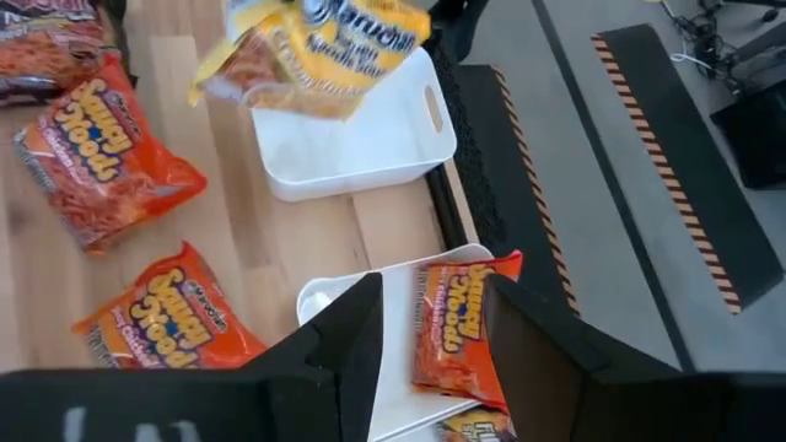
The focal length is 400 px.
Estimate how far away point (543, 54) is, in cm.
187.8
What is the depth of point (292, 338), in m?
0.068
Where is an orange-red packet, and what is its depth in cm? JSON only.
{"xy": [167, 327], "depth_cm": 31.1}
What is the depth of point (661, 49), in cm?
220.7
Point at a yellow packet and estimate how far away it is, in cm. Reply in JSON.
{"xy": [317, 48], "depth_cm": 21.2}
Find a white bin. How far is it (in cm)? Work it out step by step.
Position in the image: (328, 157)
Edge pixels: (265, 170), (444, 103)
Size in pixels = √((444 − 265)² + (170 − 103)²) = 191 px
Real size ≈ 20.7 cm
Depth = focal length × real size / size in pixels = 400 × 20.7 / 191 = 43.4 cm
